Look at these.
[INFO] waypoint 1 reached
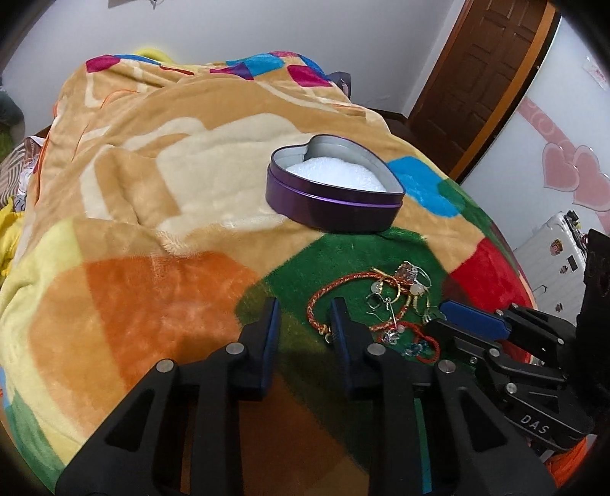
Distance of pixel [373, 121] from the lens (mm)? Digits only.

463

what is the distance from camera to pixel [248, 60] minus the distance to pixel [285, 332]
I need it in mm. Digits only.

396

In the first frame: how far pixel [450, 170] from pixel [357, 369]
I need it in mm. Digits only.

1984

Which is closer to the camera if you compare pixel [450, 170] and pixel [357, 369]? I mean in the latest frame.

pixel [357, 369]

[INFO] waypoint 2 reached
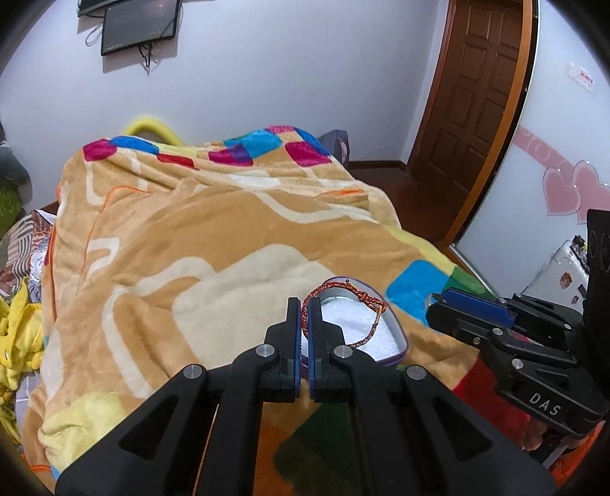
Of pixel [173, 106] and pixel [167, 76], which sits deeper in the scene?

pixel [173, 106]

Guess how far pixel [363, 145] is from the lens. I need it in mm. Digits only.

1707

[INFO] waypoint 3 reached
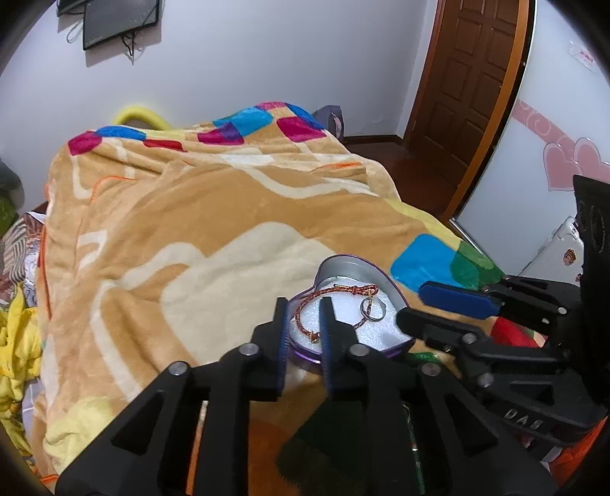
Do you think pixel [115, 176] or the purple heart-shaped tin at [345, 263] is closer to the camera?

purple heart-shaped tin at [345, 263]

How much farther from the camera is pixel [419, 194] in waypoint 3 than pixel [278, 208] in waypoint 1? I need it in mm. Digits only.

1265

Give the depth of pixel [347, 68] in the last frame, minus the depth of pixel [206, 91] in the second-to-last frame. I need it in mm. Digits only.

261

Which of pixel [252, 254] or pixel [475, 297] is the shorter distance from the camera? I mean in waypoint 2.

pixel [475, 297]

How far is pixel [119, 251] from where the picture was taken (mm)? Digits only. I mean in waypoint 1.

97

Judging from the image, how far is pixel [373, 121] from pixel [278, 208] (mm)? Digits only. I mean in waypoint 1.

431

